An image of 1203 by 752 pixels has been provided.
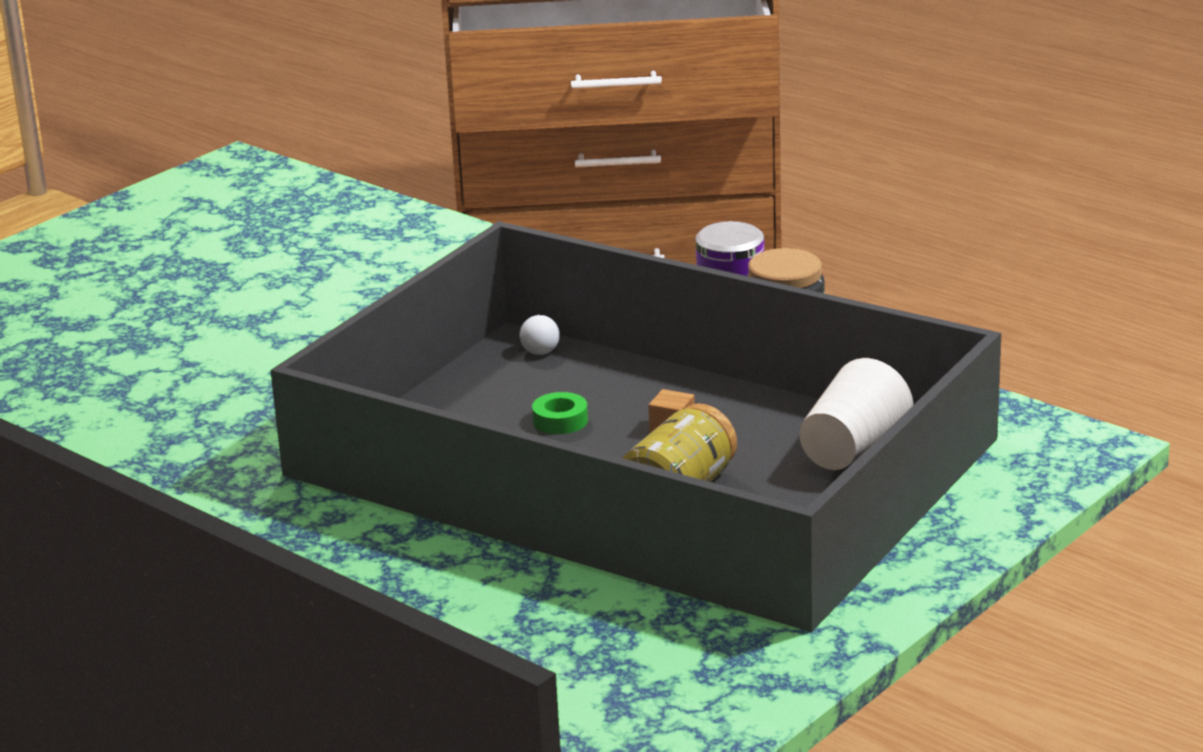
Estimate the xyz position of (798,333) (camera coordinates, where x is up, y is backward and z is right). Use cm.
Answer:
(4.4, -260.0, 20.3)

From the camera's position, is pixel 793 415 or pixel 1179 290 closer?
pixel 793 415

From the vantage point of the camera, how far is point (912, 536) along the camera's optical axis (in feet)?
7.793

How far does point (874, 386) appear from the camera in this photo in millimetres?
2472

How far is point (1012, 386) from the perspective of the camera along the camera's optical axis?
13.317 ft

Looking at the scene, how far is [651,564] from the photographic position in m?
2.308

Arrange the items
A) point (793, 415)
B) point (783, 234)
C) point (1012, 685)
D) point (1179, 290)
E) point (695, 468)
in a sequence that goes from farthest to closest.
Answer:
point (783, 234)
point (1179, 290)
point (1012, 685)
point (793, 415)
point (695, 468)

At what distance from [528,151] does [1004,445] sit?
4.971ft

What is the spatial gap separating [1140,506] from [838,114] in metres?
1.629

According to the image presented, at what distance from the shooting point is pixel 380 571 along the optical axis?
236.0 centimetres

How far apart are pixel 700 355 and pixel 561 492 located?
1.314ft

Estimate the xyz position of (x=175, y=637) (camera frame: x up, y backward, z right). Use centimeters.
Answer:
(-21.7, -208.9, -35.4)

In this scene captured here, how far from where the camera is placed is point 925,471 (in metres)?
2.386

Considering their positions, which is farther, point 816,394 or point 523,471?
point 816,394

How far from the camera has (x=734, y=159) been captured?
390.4 cm

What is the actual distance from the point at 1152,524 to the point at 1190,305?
2.432 feet

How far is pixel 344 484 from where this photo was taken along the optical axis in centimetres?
248.6

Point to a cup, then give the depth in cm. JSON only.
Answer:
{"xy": [853, 413], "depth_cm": 244.1}
